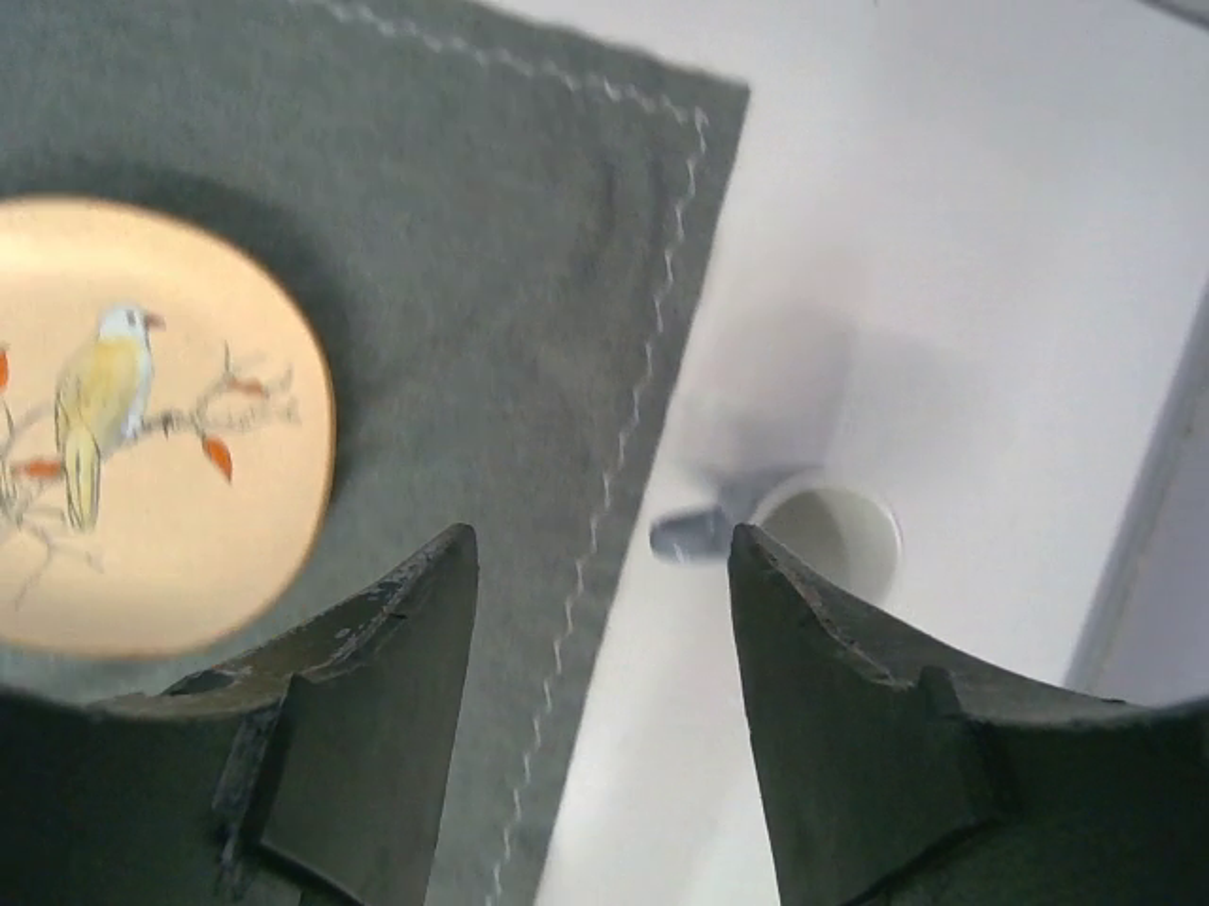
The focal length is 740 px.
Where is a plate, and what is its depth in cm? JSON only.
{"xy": [170, 410], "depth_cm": 33.4}
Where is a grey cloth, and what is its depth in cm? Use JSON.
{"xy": [480, 193], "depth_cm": 34.8}
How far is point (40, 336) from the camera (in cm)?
32.2
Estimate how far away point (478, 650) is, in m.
0.38
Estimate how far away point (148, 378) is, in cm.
33.1
